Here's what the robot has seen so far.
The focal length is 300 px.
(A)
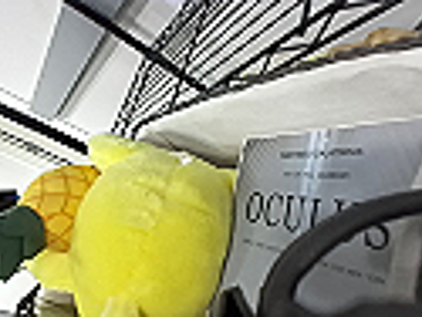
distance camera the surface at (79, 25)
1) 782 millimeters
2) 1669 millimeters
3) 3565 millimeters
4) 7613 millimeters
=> 1
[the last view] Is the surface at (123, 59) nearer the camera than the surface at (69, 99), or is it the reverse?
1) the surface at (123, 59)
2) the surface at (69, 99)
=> 1
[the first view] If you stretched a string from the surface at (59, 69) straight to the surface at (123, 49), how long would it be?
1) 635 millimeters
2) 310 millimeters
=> 2
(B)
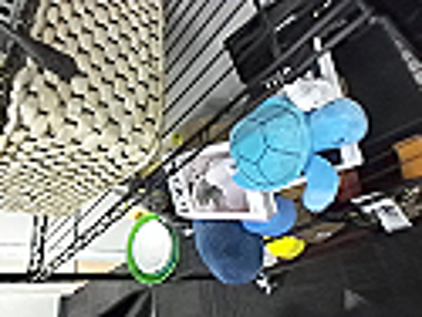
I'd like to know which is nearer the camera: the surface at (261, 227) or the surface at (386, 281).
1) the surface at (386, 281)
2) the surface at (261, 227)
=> 2
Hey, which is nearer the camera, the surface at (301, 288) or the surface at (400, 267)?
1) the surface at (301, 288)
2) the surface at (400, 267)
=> 2
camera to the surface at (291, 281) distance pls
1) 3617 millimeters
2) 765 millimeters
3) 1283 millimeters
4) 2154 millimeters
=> 3
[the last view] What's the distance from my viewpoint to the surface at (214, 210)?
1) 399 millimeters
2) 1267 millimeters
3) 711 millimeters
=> 3
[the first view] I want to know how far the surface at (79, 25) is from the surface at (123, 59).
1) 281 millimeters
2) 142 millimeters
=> 2
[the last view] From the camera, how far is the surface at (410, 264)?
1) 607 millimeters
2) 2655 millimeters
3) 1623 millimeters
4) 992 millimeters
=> 4
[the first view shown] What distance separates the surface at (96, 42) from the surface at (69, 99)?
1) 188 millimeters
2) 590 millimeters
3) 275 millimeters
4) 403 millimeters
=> 4
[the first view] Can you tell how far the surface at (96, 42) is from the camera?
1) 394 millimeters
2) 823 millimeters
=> 2
